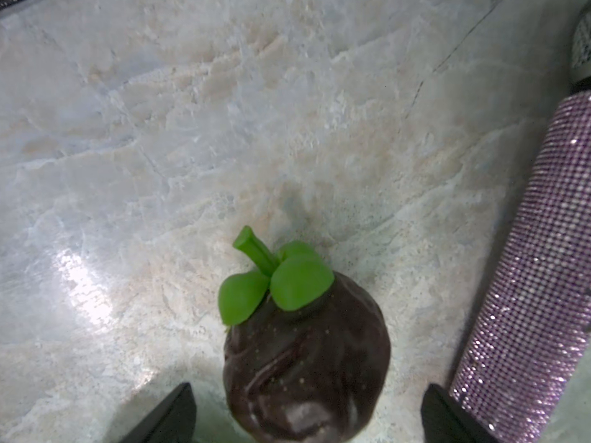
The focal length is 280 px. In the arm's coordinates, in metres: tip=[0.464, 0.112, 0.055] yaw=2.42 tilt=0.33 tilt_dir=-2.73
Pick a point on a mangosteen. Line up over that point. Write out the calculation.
Mangosteen: at (305, 367)
Going straight down, the gripper lands at: (305, 397)
Error right in the picture ~ -0.001 m
Error up in the picture ~ 0.018 m
Picture right, in the arm's axes = (cos(yaw), sin(yaw)) = (cos(2.42), sin(2.42)) = (-0.751, 0.661)
Picture up, in the arm's axes = (-sin(yaw), cos(yaw)) = (-0.661, -0.751)
Move = error right * picture right + error up * picture up = -0.001 * (-0.751, 0.661) + 0.018 * (-0.661, -0.751) = (-0.011, -0.014) m
New position = tip + move = (0.464, 0.112) + (-0.011, -0.014) = (0.453, 0.098) m
Distance to move = sqrt((-0.011)**2 + (-0.014)**2) = 0.018 m
Lined up before the move (within 0.02 m)? 0.018 < 0.02, so yes
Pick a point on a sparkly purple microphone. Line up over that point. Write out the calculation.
Sparkly purple microphone: at (564, 259)
Going straight down, the gripper lands at: (305, 397)
Error right in the picture ~ 0.104 m
Error up in the picture ~ 0.038 m
Picture right, in the arm's axes = (cos(yaw), sin(yaw)) = (cos(2.42), sin(2.42)) = (-0.751, 0.661)
Picture up, in the arm's axes = (-sin(yaw), cos(yaw)) = (-0.661, -0.751)
Move = error right * picture right + error up * picture up = 0.104 * (-0.751, 0.661) + 0.038 * (-0.661, -0.751) = (-0.103, 0.040) m
New position = tip + move = (0.464, 0.112) + (-0.103, 0.040) = (0.361, 0.152) m
Distance to move = sqrt((-0.103)**2 + 0.040**2) = 0.110 m
Lined up before the move (within 0.02 m)? 0.110 >= 0.02, so no
